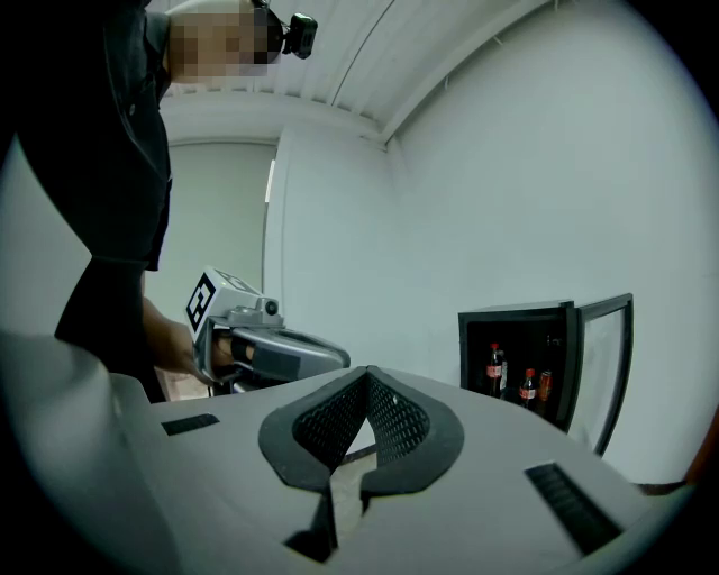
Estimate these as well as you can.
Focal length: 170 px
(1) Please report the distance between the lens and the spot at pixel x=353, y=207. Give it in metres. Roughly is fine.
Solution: About 1.15 metres from the camera.
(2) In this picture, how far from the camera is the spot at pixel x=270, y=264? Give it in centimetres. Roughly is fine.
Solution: Looks like 87 centimetres.
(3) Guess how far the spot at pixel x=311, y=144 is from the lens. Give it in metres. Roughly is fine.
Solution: That's 1.09 metres.
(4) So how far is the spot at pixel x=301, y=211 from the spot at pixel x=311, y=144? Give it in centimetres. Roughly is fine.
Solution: Close to 66 centimetres.
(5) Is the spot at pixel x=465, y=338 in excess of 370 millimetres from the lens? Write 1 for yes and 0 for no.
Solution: 1
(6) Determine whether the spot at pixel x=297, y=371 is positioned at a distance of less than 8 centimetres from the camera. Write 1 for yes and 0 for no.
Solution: 0
